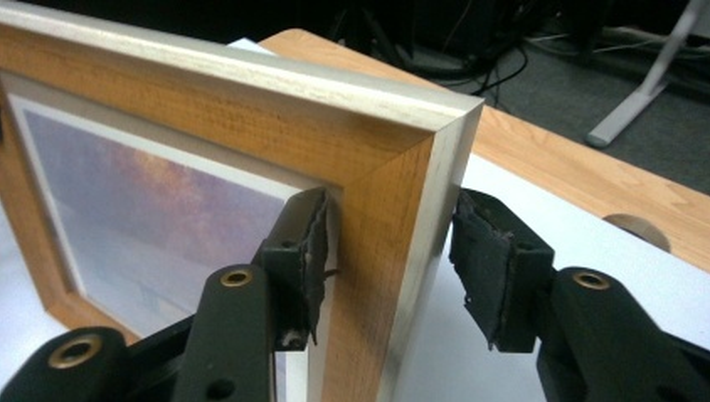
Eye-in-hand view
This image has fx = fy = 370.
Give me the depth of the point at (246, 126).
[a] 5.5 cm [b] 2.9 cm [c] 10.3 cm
c
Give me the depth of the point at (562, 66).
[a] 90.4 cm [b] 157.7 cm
b
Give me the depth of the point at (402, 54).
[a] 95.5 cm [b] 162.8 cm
b
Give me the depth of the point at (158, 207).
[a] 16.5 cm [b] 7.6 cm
a
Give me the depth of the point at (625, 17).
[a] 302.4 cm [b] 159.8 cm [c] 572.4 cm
b
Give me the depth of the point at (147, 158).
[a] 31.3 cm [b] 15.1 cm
b
